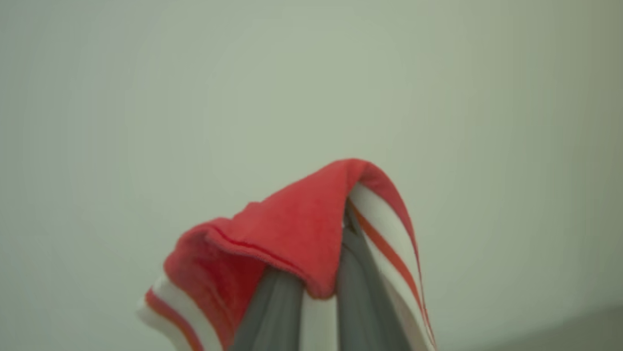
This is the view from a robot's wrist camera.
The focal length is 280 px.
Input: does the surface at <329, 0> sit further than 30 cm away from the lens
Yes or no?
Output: Yes.
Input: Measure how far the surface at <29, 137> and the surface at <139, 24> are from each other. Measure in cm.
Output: Somewhere around 27.3 cm.
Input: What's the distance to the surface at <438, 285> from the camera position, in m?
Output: I'd estimate 0.608 m.
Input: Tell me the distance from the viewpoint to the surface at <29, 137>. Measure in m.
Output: Maybe 0.460 m.
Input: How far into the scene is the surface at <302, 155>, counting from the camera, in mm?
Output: 532 mm, roughly.
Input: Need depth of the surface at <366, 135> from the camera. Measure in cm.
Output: Depth: 54.2 cm.
